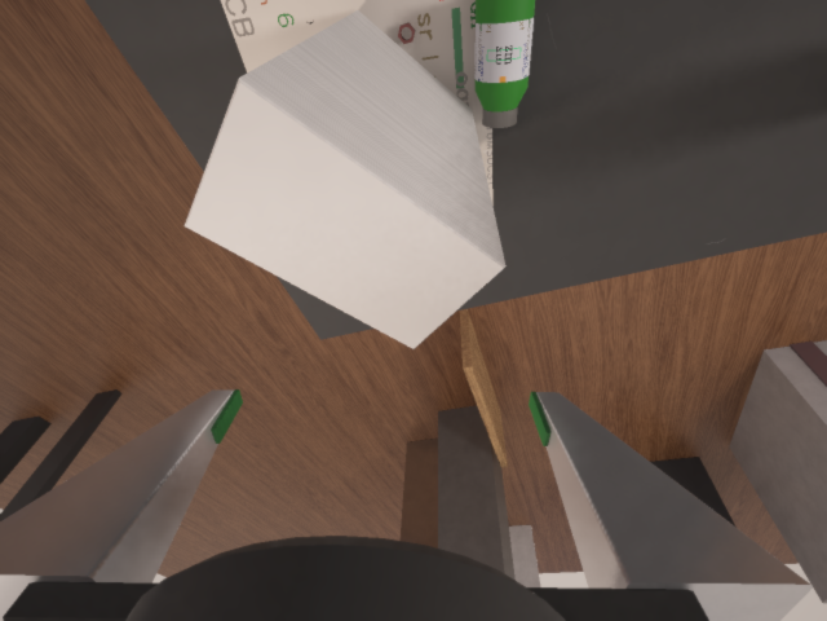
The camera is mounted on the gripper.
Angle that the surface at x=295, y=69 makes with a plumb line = 0 degrees
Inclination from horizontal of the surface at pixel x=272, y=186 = 0 degrees
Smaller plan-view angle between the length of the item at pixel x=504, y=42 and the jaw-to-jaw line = 85 degrees
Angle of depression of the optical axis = 48 degrees
